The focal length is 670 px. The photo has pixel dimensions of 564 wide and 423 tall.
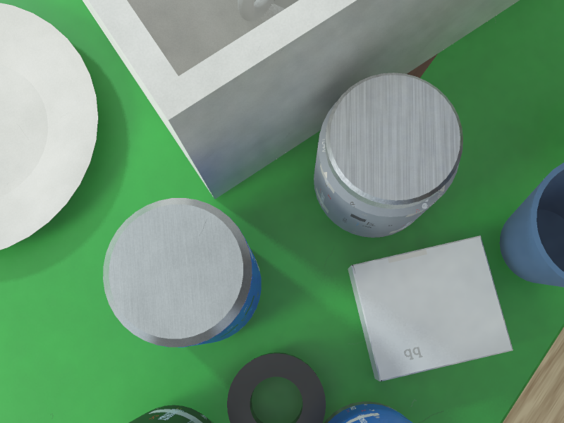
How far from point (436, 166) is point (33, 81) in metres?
0.28

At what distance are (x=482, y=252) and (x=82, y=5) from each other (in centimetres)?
32.0

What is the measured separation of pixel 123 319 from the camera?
0.33 meters

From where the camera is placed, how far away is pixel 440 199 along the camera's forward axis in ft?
1.45

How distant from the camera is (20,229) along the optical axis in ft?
1.40

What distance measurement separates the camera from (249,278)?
0.33m

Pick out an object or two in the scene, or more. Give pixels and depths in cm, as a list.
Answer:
- can (181,274): 32.6 cm
- jar (386,154): 34.0 cm
- box (428,309): 40.4 cm

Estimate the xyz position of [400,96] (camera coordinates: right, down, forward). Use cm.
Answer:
(6.1, -5.9, 34.6)

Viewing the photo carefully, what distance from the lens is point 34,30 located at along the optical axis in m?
0.45

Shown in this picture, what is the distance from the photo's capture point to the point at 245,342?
1.404 feet

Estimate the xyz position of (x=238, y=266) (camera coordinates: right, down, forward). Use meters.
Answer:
(-0.021, 0.027, 0.326)

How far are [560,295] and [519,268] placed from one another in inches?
1.81

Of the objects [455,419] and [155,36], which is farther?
[155,36]

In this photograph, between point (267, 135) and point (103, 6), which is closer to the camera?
point (103, 6)

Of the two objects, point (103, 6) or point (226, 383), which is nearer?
point (103, 6)

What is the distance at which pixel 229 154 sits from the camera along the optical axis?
374 millimetres

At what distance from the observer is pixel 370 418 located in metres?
0.34

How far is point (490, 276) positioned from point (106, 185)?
0.26m
